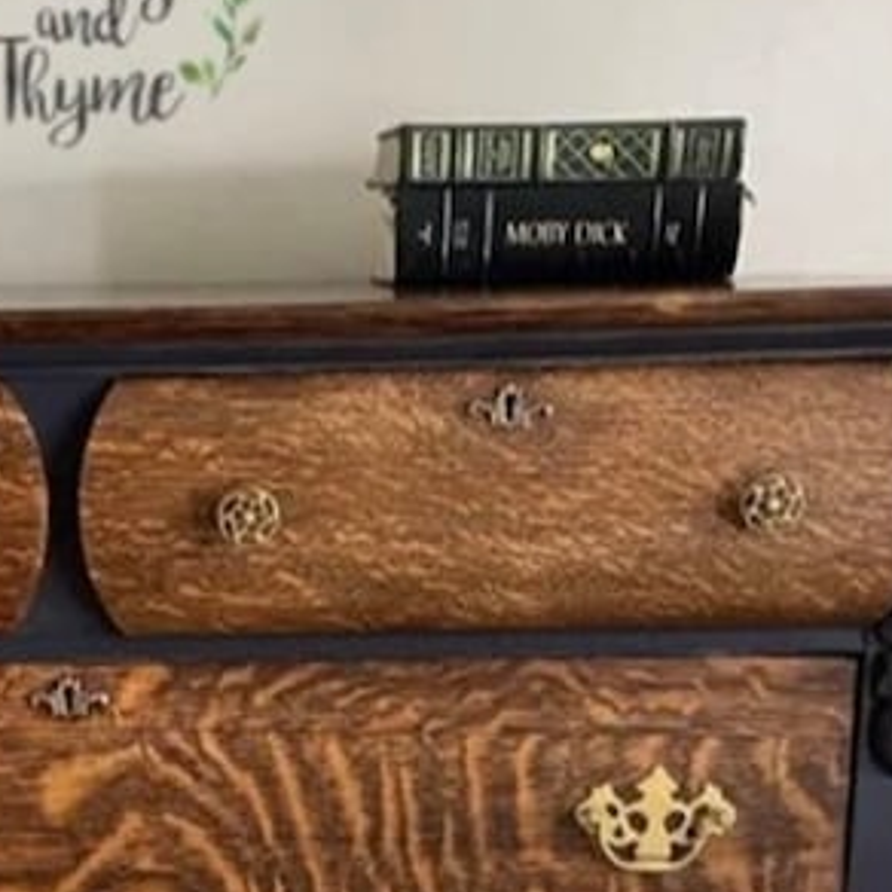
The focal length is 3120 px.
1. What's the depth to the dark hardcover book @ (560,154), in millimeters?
2002mm
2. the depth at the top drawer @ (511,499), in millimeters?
1831mm
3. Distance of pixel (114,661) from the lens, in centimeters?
188.0cm
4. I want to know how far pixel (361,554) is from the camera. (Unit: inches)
72.5in
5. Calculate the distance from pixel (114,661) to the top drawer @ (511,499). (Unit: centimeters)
25.6cm
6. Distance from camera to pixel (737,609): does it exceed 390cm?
no
